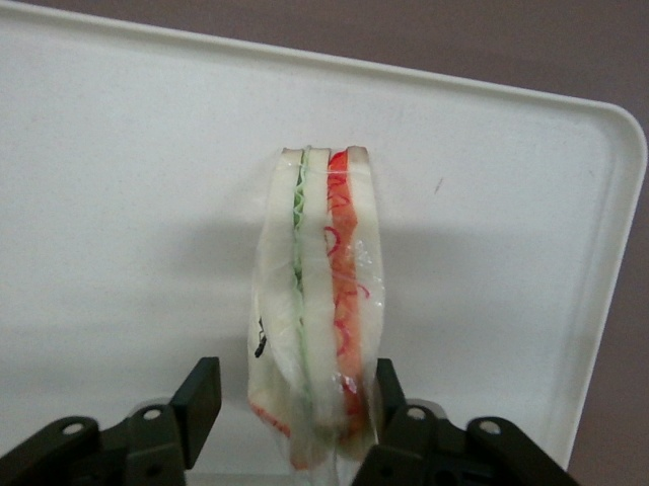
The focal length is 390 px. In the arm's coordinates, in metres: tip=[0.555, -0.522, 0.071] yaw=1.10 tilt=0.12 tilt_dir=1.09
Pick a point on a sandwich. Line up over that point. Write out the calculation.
Sandwich: at (319, 304)
Where the gripper would land: (298, 374)
Error right in the image: about 0.009 m
Error up in the image: about 0.034 m
Image right, in the arm's axes = (cos(yaw), sin(yaw)) = (cos(1.10), sin(1.10)) = (0.454, 0.891)
Image up, in the arm's axes = (-sin(yaw), cos(yaw)) = (-0.891, 0.454)
Move = error right * image right + error up * image up = 0.009 * (0.454, 0.891) + 0.034 * (-0.891, 0.454) = (-0.026, 0.023) m
New position = tip + move = (0.555, -0.522) + (-0.026, 0.023) = (0.529, -0.499) m
Length of the move = sqrt((-0.026)^2 + 0.023^2) = 0.035 m
Lined up to begin with (within 0.02 m)? 0.035 >= 0.02, so no
